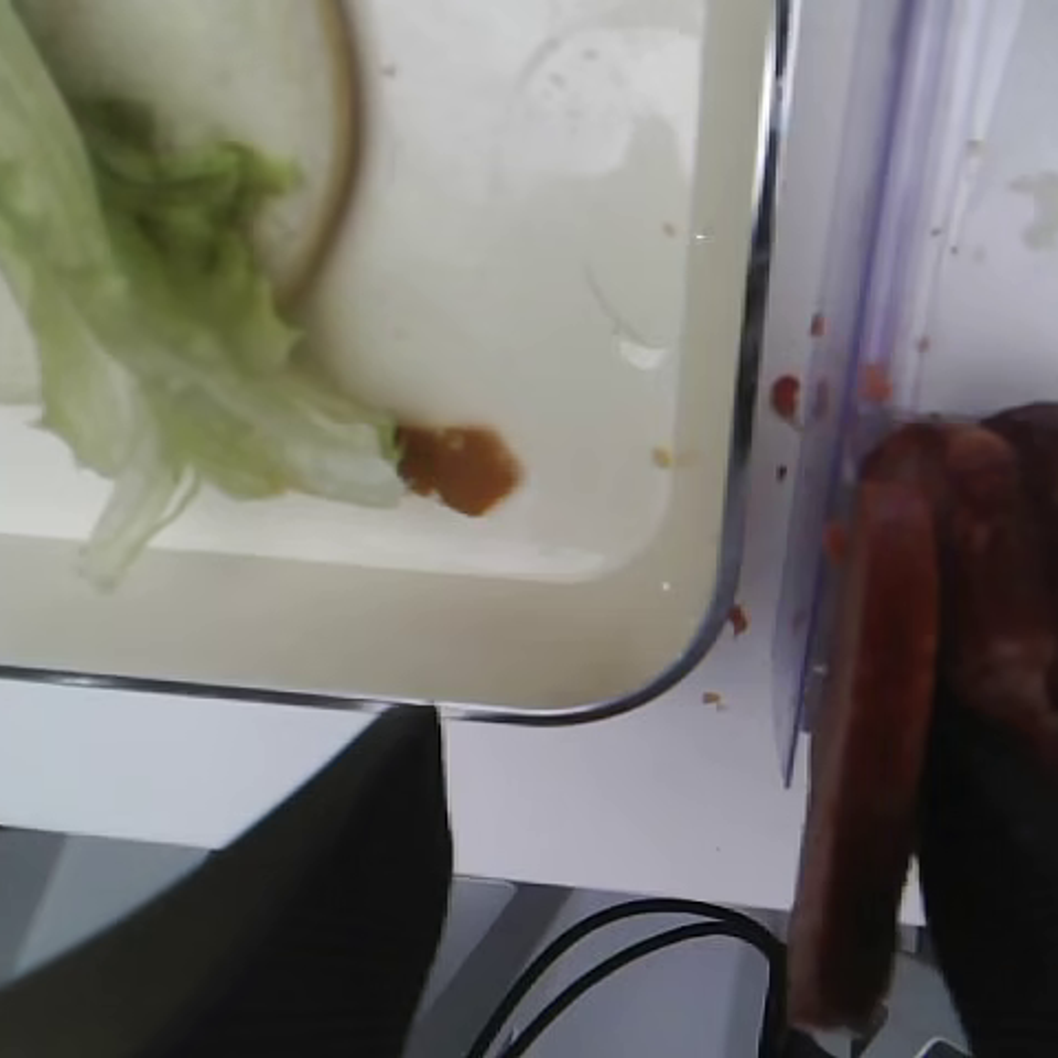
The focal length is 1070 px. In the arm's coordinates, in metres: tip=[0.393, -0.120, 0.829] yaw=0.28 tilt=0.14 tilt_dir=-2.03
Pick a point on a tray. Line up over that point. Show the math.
Tray: at (594, 285)
Where the gripper would land: (710, 601)
Offset right in the picture ≈ -0.019 m
Offset up in the picture ≈ 0.040 m
Picture right, in the arm's axes = (cos(yaw), sin(yaw)) = (cos(0.28), sin(0.28)) = (0.961, 0.276)
Picture up, in the arm's axes = (-sin(yaw), cos(yaw)) = (-0.276, 0.961)
Move = offset right × picture right + offset up × picture up = -0.019 × (0.961, 0.276) + 0.040 × (-0.276, 0.961) = (-0.029, 0.033) m
New position = tip + move = (0.393, -0.120) + (-0.029, 0.033) = (0.364, -0.087) m
Distance to move = √((-0.029)² + 0.033²) = 0.044 m
Lined up to begin with (within 0.02 m)? 0.044 ≥ 0.02, so no
